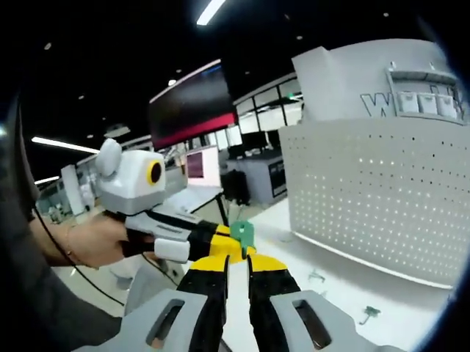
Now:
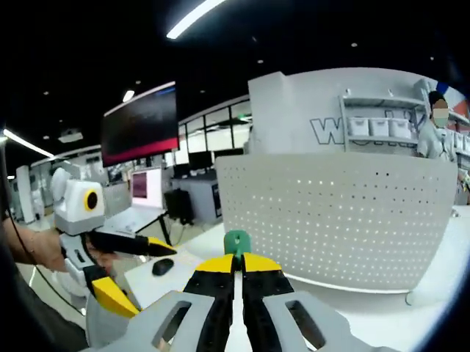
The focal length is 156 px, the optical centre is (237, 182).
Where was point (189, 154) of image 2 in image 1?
[242, 135]
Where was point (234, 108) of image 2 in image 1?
[282, 87]
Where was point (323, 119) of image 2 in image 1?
[373, 94]
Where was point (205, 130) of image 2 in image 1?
[256, 112]
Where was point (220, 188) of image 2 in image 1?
[285, 160]
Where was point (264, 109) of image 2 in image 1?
[312, 85]
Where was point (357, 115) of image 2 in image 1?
[405, 90]
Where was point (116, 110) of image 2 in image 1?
[162, 95]
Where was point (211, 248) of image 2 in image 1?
[269, 226]
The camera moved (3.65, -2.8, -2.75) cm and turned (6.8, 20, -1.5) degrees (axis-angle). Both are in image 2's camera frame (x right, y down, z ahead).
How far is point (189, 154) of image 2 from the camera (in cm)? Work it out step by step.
Match in image 1: (242, 135)
Lens distortion: small
With the camera's turn undone = (242, 135) rotated by (-6.8, -20, 1.5) degrees = (187, 152)
Shift in x = 187 - 189 = -2 px, too small to triangulate
Depth by eye ≈ 297.4 cm
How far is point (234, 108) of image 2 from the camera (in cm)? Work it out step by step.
Match in image 1: (282, 87)
Lens distortion: too large to triangulate
Depth by eye ≈ 389.9 cm
